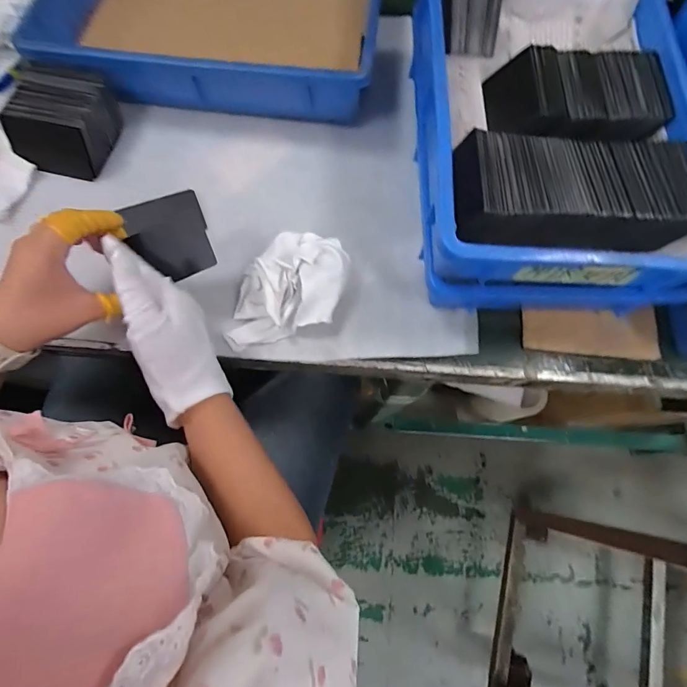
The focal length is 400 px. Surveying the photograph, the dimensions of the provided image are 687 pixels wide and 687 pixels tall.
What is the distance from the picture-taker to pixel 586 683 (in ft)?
3.088

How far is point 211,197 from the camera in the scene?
443 millimetres

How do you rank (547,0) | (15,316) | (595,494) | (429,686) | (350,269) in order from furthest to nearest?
(595,494), (429,686), (547,0), (350,269), (15,316)

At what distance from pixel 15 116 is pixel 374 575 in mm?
1077

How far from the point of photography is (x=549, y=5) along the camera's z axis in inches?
17.49

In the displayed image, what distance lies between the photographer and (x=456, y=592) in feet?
3.294

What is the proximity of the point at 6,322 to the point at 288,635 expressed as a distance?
298 mm

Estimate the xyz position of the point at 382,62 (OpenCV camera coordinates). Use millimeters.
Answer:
(46, -330, 474)

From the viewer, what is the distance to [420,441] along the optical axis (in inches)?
43.59

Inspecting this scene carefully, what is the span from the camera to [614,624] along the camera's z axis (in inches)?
39.58

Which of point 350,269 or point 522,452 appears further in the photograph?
point 522,452

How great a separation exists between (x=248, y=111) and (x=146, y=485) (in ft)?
1.319

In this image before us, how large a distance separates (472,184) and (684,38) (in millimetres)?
310

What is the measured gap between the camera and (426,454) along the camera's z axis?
3.608ft

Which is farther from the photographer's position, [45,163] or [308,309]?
[45,163]

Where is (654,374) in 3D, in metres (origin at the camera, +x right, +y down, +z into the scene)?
(0.307, 0.031, 0.399)

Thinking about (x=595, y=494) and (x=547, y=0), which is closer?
(x=547, y=0)

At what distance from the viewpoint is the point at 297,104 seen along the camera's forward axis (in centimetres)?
43.2

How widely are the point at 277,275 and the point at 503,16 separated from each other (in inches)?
14.93

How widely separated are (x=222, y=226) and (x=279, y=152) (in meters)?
0.109

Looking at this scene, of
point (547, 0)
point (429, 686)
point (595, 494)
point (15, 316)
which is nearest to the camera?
point (15, 316)

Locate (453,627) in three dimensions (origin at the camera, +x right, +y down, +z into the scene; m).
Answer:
(0.267, 0.690, 0.980)

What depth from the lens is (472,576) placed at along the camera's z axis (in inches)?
39.97
